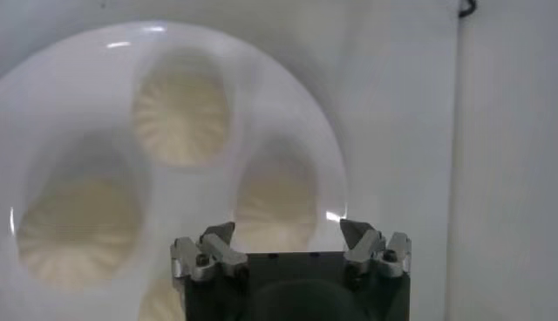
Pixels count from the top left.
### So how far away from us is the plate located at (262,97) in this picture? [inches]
About 11 in

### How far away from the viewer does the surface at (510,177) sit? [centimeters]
About 32 cm

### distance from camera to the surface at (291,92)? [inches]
About 11 in

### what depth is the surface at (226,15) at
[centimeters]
About 27 cm

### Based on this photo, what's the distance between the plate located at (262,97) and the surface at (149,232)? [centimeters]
About 16 cm

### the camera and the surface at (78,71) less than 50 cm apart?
Yes

